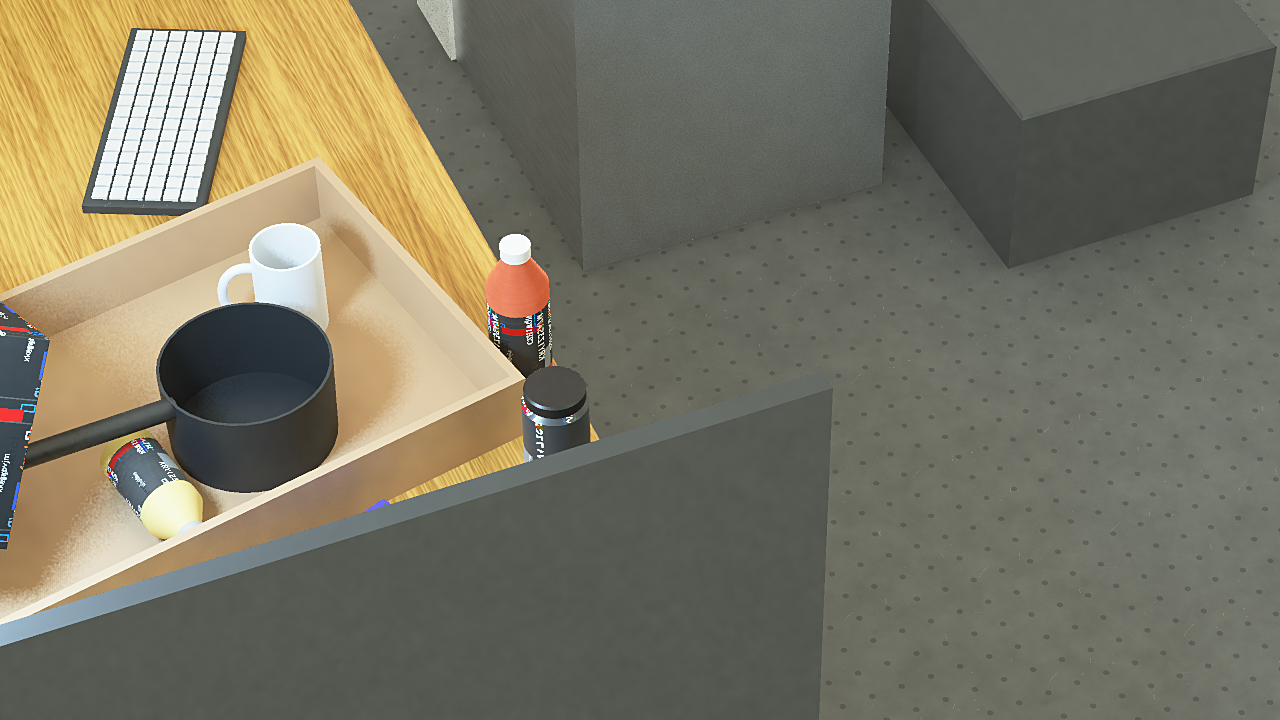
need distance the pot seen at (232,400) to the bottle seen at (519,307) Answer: Looks like 31 centimetres.
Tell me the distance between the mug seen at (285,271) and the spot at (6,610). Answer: Estimated: 44 centimetres.
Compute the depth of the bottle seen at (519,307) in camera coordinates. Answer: Depth: 303 centimetres.
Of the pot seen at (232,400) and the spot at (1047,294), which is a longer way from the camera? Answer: Looks like the spot at (1047,294).
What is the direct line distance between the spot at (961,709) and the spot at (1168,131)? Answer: I get 94 centimetres.
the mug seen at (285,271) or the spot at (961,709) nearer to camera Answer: The mug seen at (285,271) is nearer the lens.
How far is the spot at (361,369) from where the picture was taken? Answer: It's roughly 313 centimetres from the lens.
